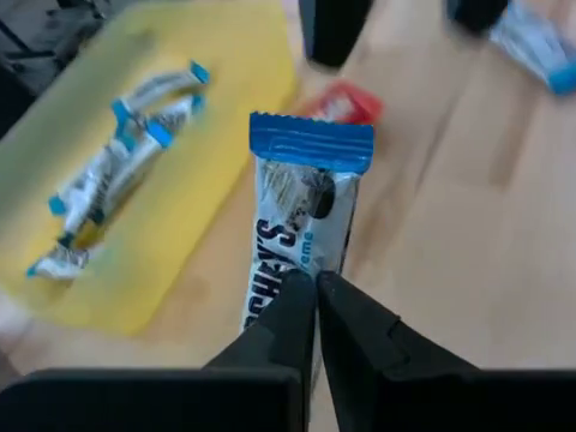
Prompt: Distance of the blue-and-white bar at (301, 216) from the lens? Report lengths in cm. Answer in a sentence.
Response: The blue-and-white bar at (301, 216) appears at a camera distance of 10.4 centimetres.

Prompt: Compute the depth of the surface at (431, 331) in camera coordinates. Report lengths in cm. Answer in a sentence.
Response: The camera sees the surface at (431, 331) at a depth of 18.3 centimetres.

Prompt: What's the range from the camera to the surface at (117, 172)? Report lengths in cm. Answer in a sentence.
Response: The z-distance from the camera to the surface at (117, 172) is 30.5 centimetres.

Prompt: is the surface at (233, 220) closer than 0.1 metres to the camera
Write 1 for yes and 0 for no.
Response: 0

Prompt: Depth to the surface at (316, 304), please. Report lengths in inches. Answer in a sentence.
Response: From where the picture was taken, the surface at (316, 304) is about 3.5 inches away.

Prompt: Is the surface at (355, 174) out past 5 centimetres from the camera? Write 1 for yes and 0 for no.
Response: 1

